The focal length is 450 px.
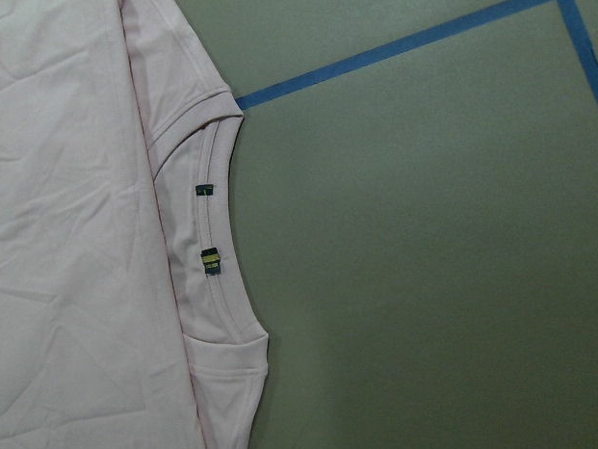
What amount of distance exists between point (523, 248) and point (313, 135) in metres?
0.146

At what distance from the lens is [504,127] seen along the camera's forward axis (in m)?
0.269

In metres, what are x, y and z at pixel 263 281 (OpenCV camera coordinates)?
(-0.023, 0.038, 0.293)

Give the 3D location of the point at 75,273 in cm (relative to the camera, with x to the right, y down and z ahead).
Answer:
(-16.3, 3.5, 32.4)

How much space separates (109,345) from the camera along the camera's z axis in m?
0.311

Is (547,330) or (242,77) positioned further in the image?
(242,77)

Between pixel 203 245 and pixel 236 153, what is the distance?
2.64 inches

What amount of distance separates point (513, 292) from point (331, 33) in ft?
0.665

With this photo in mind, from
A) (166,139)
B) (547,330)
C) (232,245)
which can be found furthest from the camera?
(166,139)

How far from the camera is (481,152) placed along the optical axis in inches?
10.64

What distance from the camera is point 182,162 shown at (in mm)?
316

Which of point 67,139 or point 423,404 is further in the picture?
point 67,139

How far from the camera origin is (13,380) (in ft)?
1.058

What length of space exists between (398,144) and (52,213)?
0.843 ft

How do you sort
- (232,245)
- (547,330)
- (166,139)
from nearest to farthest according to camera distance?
(547,330) → (232,245) → (166,139)

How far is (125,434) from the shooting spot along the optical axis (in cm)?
30.0

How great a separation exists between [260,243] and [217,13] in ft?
0.567

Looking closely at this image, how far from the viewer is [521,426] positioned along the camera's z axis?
247mm

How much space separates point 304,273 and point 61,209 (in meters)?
0.192

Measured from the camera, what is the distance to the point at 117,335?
31.1cm

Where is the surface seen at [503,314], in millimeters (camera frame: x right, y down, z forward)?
(117, 52, 256)

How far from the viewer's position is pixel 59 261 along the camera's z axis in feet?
1.076

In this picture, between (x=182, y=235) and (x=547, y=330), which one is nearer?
(x=547, y=330)
